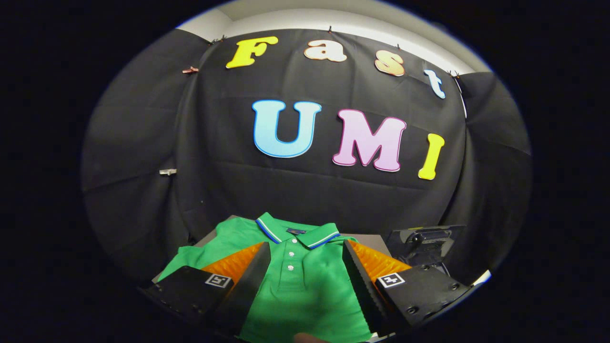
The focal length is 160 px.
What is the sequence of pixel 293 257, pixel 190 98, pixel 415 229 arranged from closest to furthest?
pixel 293 257 → pixel 415 229 → pixel 190 98

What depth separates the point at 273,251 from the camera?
241 mm

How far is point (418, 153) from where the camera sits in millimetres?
732

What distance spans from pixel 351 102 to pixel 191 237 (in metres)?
1.430

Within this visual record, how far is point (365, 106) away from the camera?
2.246 ft

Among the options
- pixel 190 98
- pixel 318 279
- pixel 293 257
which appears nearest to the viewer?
pixel 318 279

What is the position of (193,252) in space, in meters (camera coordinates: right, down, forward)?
(-0.197, 0.146, 0.178)

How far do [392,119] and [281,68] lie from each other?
0.680m

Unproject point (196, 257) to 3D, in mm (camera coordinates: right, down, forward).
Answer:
(-184, 148, 169)

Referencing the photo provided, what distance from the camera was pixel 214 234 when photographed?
274mm

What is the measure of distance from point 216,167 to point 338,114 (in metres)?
0.733

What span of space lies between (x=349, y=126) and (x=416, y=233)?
0.606m

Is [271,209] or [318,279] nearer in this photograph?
[318,279]

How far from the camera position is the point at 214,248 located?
0.214m

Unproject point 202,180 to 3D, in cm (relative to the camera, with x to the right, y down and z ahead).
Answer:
(-65.0, 1.7, 79.6)

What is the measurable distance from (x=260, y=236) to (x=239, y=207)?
2.004 feet

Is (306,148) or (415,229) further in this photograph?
(306,148)

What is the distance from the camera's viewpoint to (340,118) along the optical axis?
2.310 ft

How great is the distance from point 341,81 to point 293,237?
82.4 centimetres

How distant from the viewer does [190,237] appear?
2.649ft

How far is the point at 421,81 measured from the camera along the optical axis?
0.614m

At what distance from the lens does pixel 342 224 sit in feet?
2.742
